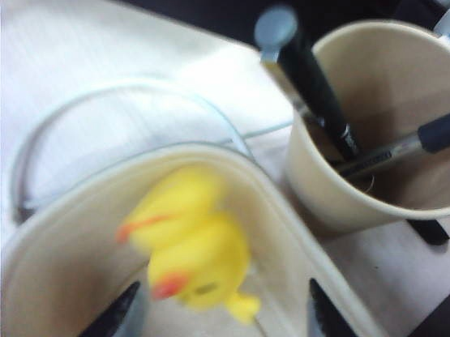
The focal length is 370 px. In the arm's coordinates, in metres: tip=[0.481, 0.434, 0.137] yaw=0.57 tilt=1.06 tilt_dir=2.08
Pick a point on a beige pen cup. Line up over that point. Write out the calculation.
Beige pen cup: at (389, 121)
Spot straight below the gripper: (223, 306)
Gap right in the image ≈ 0.067 m
Gap up in the image ≈ 0.076 m
Image right, in the arm's axes = (cos(yaw), sin(yaw)) = (cos(0.57), sin(0.57)) = (0.842, 0.540)
Image up, in the arm's axes = (-sin(yaw), cos(yaw)) = (-0.540, 0.842)
Move = gap right × image right + gap up × image up = 0.067 × (0.842, 0.540) + 0.076 × (-0.540, 0.842) = (0.015, 0.100) m
Target = tip + move = (0.481, 0.434) + (0.015, 0.100) = (0.496, 0.534) m
Length of the move = √(0.015² + 0.100²) = 0.101 m
Lined up before moving (within 0.02 m)? 0.101 ≥ 0.02, so no
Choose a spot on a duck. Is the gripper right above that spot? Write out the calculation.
Duck: at (190, 244)
Spot straight below the gripper: (223, 306)
Gap right in the image ≈ -0.016 m
Gap up in the image ≈ 0.022 m
Image right, in the arm's axes = (cos(yaw), sin(yaw)) = (cos(0.57), sin(0.57)) = (0.842, 0.540)
Image up, in the arm's axes = (-sin(yaw), cos(yaw)) = (-0.540, 0.842)
Move = gap right × image right + gap up × image up = -0.016 × (0.842, 0.540) + 0.022 × (-0.540, 0.842) = (-0.025, 0.010) m
Target = tip + move = (0.481, 0.434) + (-0.025, 0.010) = (0.456, 0.444) m
Length of the move = √((-0.025)² + 0.010²) = 0.027 m
Lined up (within 0.02 m)? 0.027 ≥ 0.02, so no
